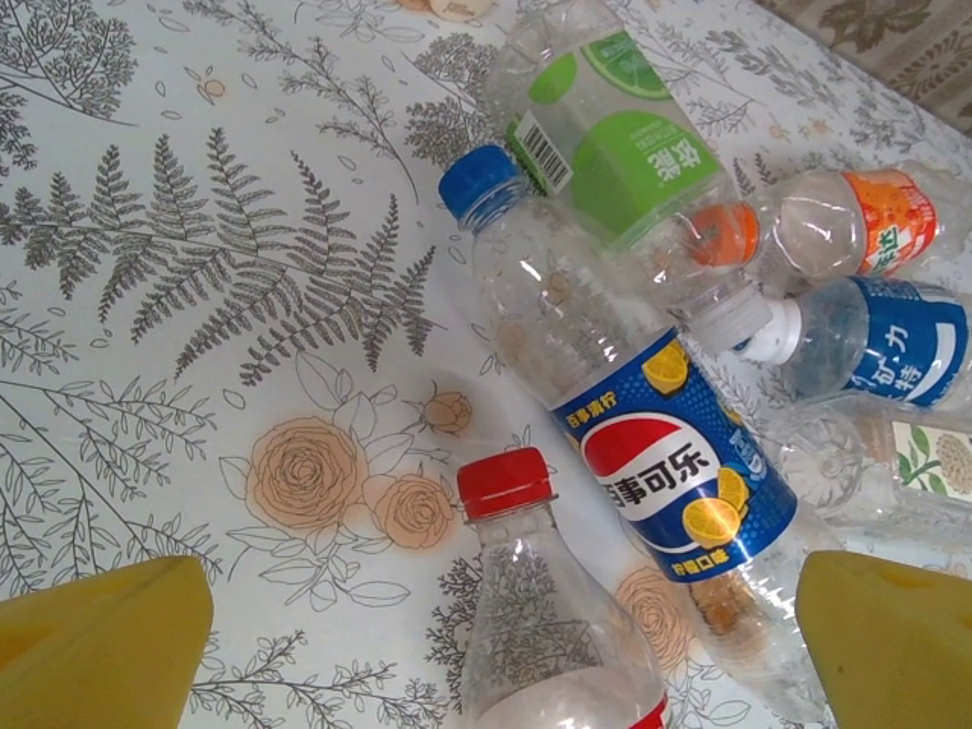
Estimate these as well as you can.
Horizontal alignment with the blue-label bottle at <676, 463> requires moving which way, left or right?
Answer:
Right.
Which is in closer range of the fingertips, the green-label bottle at <608, 137> or the red-capped bottle at <524, 608>?
Answer:
The red-capped bottle.
Shift the hand to face the orange-label bottle at <858, 220>: how much over and up or down (meters)?
Answer:
Right 0.171 metres, up 0.012 metres.
What is the projected distance from the fingertips to the blue-label bottle at <676, 463> along the approach direction (meters)?
Answer:
0.093 metres.
How far must the jaws travel forward to reach the level of the orange-label bottle at <858, 220> (meters)?
Answer:
0.211 metres.
